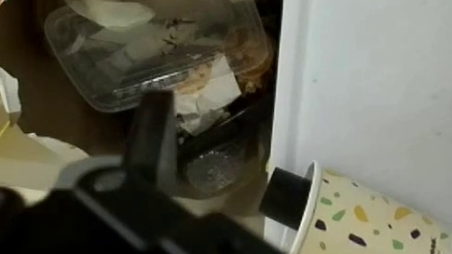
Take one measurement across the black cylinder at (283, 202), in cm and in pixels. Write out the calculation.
Physical span ≈ 3.7 cm
Edges: (277, 222), (294, 174)
Apparent span = √((294 - 277)² + (222 - 174)²) = 51 px
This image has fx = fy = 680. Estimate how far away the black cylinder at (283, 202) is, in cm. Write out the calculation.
Depth = focal length · physical span / apparent span = 680 · 3.7 / 51 = 49.3 cm
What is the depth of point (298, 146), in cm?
53.3
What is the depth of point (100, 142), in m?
0.77
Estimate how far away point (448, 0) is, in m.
0.47
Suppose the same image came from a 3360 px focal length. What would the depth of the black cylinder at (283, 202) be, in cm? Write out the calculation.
Depth = focal length · physical span / apparent span = 3360 · 3.7 / 51 = 243.8 cm
